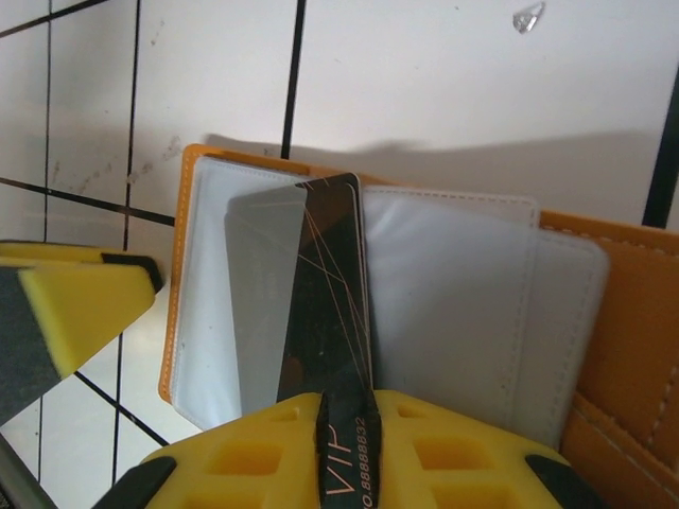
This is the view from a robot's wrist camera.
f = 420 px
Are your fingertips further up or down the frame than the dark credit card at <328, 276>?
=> down
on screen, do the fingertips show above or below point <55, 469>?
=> above
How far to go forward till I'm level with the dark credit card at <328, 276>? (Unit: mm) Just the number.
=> 19
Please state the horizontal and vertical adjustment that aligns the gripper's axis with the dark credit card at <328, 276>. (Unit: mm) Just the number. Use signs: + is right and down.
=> -5, -24
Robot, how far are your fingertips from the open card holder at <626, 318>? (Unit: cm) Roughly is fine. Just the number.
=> 6
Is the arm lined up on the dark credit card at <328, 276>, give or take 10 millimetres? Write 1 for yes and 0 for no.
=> 0
